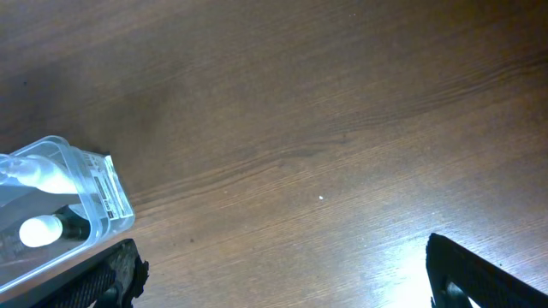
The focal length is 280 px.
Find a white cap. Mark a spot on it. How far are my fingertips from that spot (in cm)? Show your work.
Where the fingertips would meet: at (270, 254), depth ≈ 9.5 cm
White cap: at (40, 230), depth ≈ 28.1 cm
Forward = object depth - fingertip depth = 28.1 - 9.5 = 18.6 cm
Right of the fingertips ≈ -23.6 cm
Down from the fingertips ≈ 4.5 cm
Total distance = √(forward² + right² + down²) = √(18.6² + (-23.6)² + 4.5²) = 30.4 cm
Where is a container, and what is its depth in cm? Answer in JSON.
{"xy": [27, 204], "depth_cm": 40.3}
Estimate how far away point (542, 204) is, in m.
0.369
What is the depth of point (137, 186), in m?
0.399
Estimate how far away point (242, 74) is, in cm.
41.0
